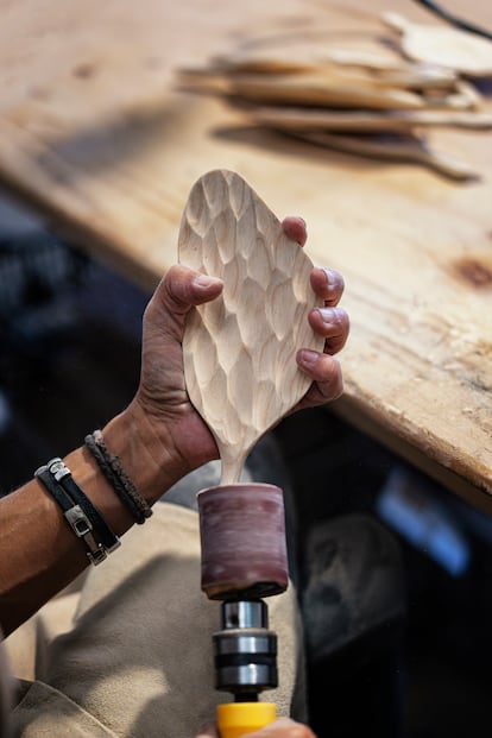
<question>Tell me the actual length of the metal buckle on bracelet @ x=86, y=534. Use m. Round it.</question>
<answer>It comes to about 0.04 m.</answer>
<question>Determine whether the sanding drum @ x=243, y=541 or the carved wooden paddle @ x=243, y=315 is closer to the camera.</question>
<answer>The sanding drum is closer.</answer>
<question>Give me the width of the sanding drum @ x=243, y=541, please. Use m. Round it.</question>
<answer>I'd put it at 0.05 m.</answer>
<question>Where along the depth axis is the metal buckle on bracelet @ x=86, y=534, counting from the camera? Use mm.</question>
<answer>About 891 mm from the camera.</answer>
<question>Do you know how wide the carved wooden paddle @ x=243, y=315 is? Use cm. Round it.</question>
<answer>It's about 9 cm across.</answer>
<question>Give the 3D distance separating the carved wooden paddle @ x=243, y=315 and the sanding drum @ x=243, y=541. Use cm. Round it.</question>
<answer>~19 cm</answer>
